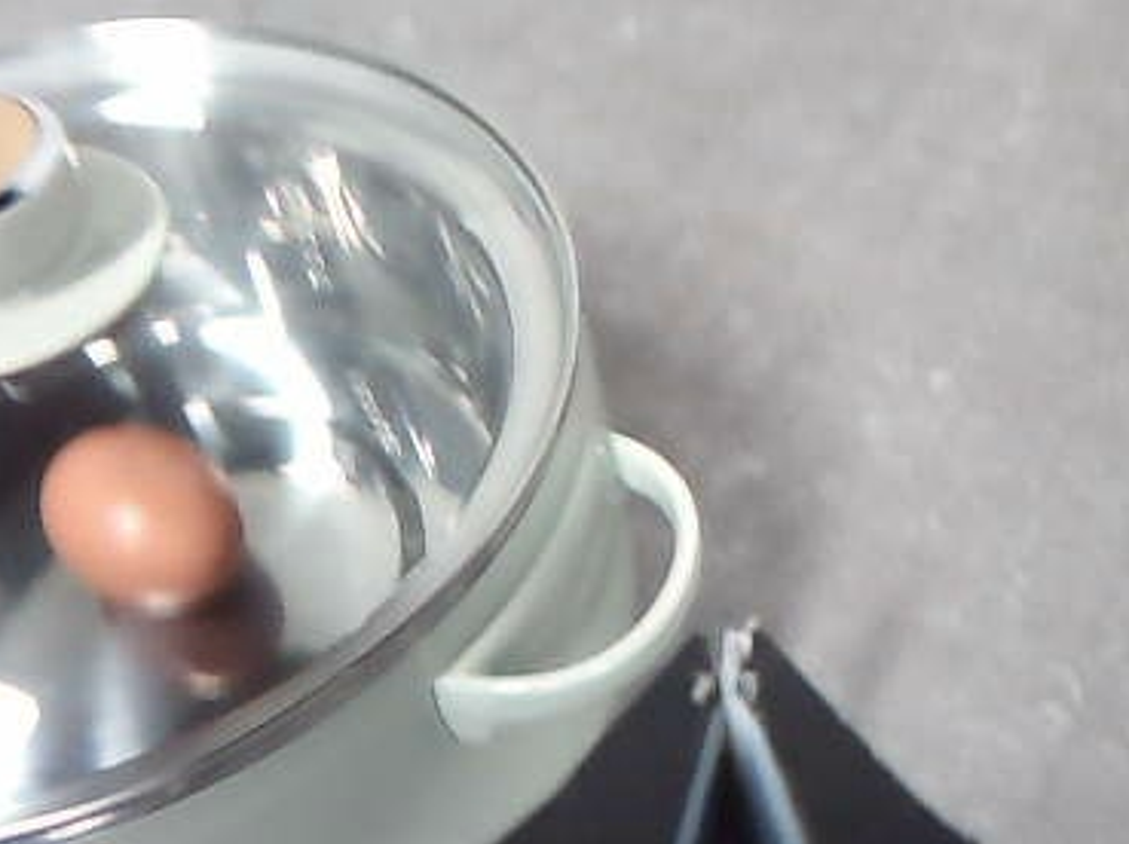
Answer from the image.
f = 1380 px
**Question:** i wonder if the brown egg at pixel <142, 521> is wider than 3 in
True or false?
**Answer:** False.

**Question:** Need depth of the brown egg at pixel <142, 521> from the camera. (Unit: inches)
**Answer:** It's 13.7 in away.

**Question:** How far from the camera would you say the lid is? (Unit: inches)
**Answer:** I'd say 15.6 in.

